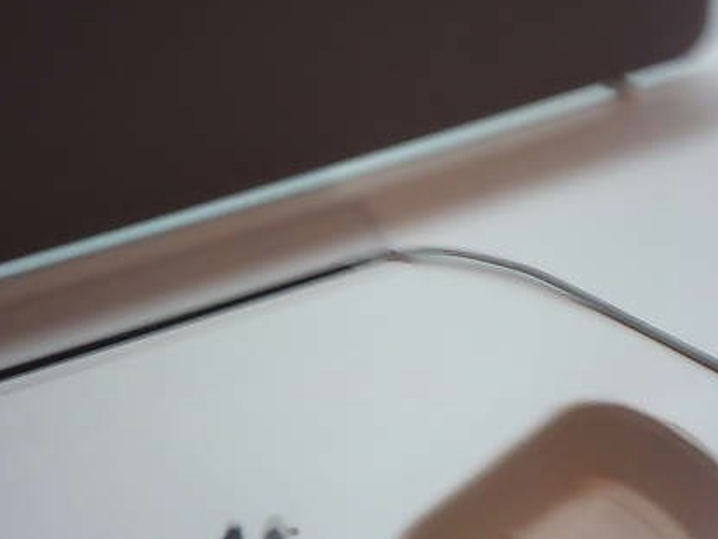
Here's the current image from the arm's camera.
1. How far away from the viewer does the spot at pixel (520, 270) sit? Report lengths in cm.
approx. 64.5 cm
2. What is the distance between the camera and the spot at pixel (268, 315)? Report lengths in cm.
approx. 63.7 cm
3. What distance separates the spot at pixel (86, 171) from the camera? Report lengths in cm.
approx. 66.5 cm
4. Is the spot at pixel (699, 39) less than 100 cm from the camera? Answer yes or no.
yes
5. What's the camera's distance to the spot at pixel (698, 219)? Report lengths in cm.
approx. 67.3 cm
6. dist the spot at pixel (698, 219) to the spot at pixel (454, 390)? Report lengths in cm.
approx. 27.8 cm
